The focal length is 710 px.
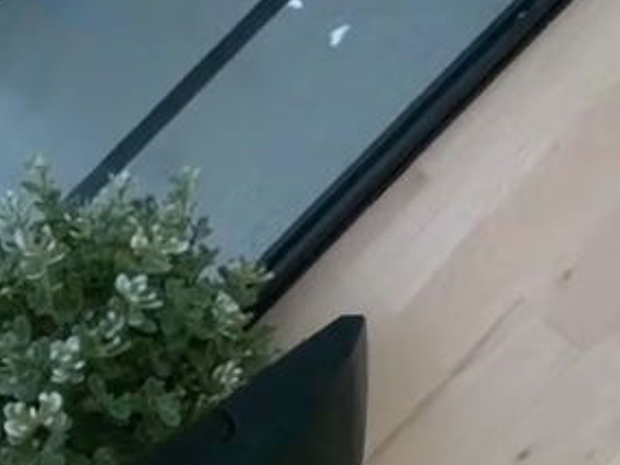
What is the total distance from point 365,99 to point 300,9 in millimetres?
342

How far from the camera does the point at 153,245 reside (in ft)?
0.99

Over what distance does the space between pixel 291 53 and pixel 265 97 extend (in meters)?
0.12

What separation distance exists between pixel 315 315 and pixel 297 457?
0.37 meters

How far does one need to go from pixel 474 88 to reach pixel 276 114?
4.063ft

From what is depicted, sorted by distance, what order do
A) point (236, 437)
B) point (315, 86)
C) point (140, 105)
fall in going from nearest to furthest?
point (236, 437) < point (315, 86) < point (140, 105)

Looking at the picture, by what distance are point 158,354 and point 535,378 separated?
0.19 meters

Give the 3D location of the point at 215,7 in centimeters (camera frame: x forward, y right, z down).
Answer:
(187.4, -23.3, -57.6)

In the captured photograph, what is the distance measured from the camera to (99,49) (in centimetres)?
203.8

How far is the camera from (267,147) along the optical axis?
1626mm

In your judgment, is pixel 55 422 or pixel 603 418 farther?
pixel 603 418

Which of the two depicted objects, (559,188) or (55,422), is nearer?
(55,422)

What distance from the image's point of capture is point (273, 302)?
456 millimetres

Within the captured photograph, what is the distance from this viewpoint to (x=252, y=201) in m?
1.59

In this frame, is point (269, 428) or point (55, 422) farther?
point (55, 422)

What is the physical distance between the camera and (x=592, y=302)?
361 mm

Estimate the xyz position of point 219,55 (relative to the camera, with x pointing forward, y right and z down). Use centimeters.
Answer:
(180.3, -21.3, -43.5)

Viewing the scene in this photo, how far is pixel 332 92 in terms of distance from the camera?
1.58 meters

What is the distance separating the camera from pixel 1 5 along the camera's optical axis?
2335mm

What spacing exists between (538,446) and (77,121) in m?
1.81

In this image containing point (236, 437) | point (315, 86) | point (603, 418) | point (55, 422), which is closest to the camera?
point (236, 437)

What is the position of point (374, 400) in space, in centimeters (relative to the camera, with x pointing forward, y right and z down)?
(40.4, 3.8, 9.5)

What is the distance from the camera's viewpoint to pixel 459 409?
0.38 metres
